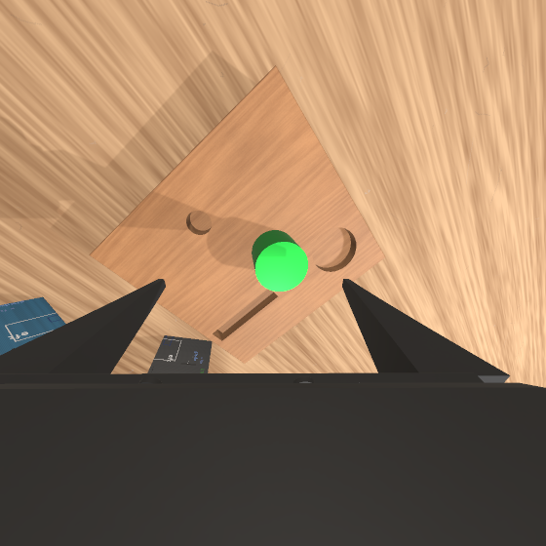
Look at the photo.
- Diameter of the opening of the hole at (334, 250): 3.8 cm
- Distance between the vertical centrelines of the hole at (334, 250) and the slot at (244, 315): 9.4 cm
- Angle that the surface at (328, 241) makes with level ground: 0°
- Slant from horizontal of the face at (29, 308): 90°
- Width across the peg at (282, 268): 3.5 cm
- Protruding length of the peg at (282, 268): 3.1 cm
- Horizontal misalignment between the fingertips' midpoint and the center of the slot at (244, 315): 5.9 cm
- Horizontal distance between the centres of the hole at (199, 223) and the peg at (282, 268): 5.8 cm
